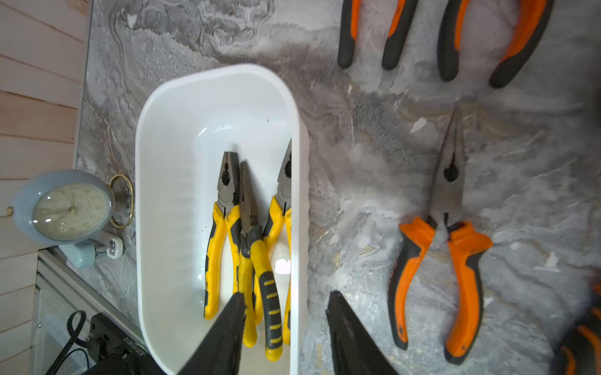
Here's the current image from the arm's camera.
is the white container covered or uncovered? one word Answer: Uncovered
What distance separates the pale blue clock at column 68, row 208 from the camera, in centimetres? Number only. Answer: 25
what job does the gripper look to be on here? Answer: sorting pliers
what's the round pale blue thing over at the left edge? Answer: It looks like a small clock with a pale face.
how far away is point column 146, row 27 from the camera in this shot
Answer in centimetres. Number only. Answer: 28
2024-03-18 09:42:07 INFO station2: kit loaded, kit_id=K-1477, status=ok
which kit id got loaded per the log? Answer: K-1477
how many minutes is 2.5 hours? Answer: 150 minutes
